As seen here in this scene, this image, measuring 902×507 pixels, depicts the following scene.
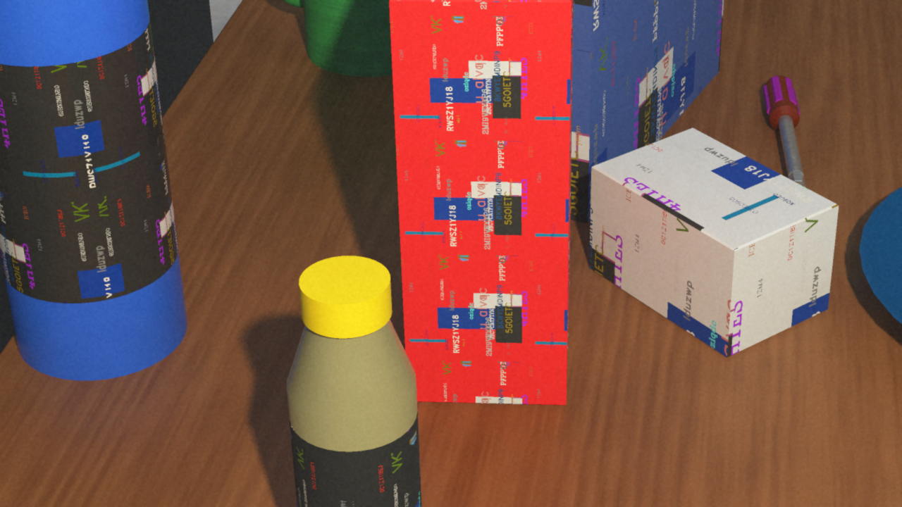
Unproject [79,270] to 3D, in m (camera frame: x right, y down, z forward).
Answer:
(-0.155, 0.007, 0.727)

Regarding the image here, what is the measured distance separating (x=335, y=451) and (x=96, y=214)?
19.0 centimetres

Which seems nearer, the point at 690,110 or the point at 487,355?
the point at 487,355

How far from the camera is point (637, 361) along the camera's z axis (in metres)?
0.758

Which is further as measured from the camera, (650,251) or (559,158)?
(650,251)

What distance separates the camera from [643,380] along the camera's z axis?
0.746m

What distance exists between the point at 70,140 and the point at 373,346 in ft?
0.633

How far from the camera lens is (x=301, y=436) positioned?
0.587 m

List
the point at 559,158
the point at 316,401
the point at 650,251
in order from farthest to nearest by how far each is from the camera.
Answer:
the point at 650,251 > the point at 559,158 > the point at 316,401

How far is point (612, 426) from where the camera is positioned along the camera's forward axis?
71.9cm

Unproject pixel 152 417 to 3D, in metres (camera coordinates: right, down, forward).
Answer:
(-0.125, 0.069, 0.732)

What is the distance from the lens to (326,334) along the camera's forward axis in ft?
1.856

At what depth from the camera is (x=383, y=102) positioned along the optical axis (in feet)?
3.212

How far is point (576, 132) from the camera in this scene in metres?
0.836

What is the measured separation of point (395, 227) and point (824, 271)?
21.3 cm

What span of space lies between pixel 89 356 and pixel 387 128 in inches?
10.29

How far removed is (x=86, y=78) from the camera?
685 millimetres
